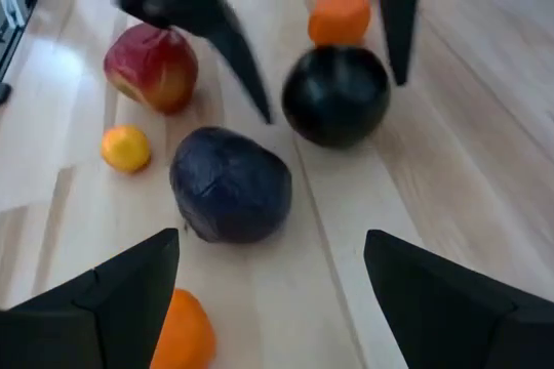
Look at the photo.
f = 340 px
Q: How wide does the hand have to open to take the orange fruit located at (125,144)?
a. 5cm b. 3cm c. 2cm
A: b
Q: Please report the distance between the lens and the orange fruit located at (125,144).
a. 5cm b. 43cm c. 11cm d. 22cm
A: d
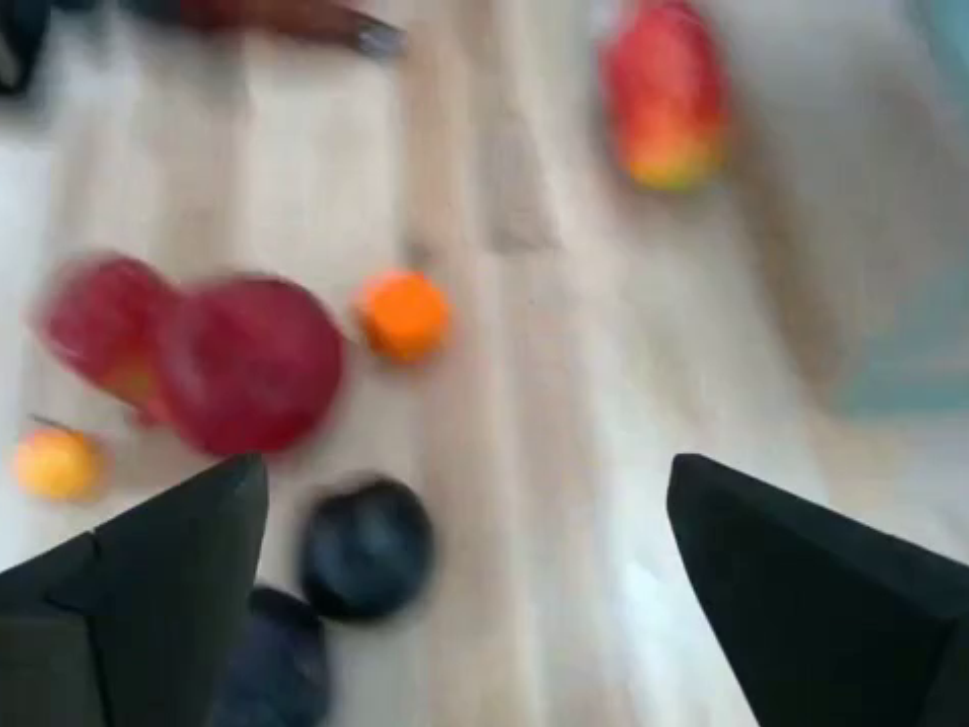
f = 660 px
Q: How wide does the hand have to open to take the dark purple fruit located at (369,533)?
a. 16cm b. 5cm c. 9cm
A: b
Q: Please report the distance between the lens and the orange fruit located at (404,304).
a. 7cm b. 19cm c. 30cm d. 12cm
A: c
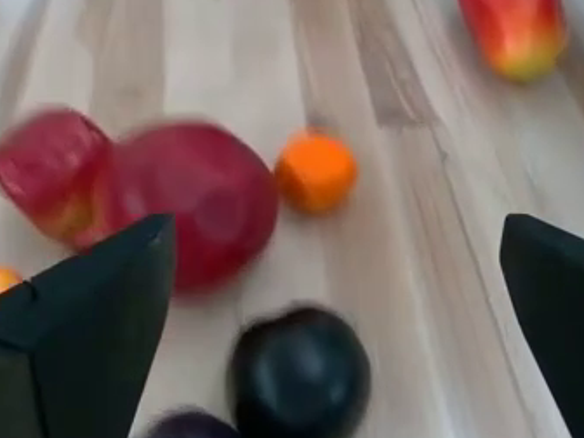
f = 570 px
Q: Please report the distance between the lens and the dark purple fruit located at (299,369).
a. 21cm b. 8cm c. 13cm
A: a
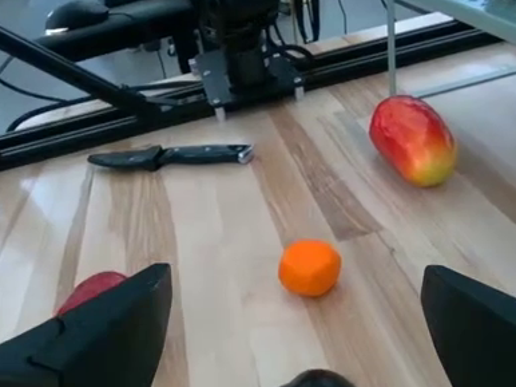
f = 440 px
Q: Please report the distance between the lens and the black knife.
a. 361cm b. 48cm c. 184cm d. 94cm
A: b
